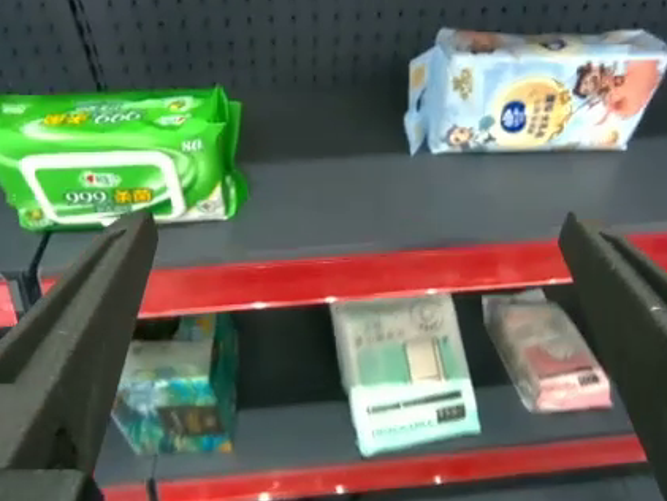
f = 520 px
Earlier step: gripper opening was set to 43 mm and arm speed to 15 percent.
Estimate the true distance between the spot at pixel (585,449) and the spot at pixel (290,284). A rough figure will do.
Answer:
23 inches.
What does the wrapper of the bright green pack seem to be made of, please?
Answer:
Soft, shiny plastic
Distance of the point seen at (110,156) from the lens? A rough figure will do.
Answer:
15 inches.
What margin of depth does the spot at pixel (585,449) have over the spot at pixel (412,38)? A rough figure will do.
Answer:
5 inches.
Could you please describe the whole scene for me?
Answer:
Packaged goods sit on two levels of a dark shelving unit with red front edges. The upper level holds a green pack and a pale blue pack with cartoon pictures, while the lower level holds a teal patterned package, a pale green and white pack and a clear and pink one. Two dark gripper fingers reach in from the left and right sides.
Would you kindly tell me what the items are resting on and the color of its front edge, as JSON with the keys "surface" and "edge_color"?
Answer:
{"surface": "shelves", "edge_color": "red"}
Tell me the distance between the spot at pixel (384,164) and the point seen at (110,156). A rough figure will do.
Answer:
10 inches.
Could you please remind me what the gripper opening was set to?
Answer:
43 mm
